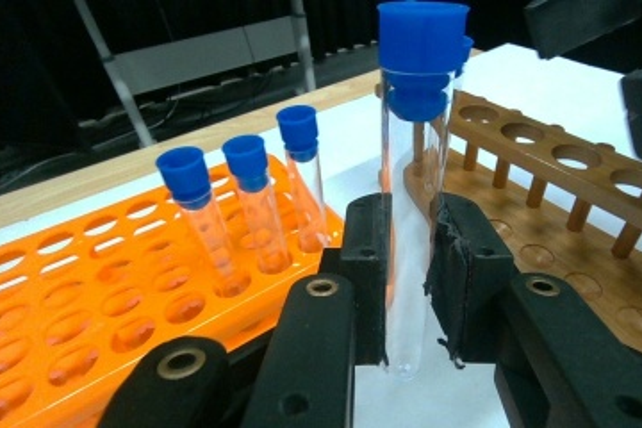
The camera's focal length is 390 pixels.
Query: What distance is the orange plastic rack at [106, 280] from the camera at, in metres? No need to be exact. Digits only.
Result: 0.19
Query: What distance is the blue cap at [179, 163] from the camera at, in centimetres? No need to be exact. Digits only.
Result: 14
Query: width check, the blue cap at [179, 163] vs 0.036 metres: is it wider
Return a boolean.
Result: false
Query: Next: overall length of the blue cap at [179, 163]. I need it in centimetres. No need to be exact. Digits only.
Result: 2
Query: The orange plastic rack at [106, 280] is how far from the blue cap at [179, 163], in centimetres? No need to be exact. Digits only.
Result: 10
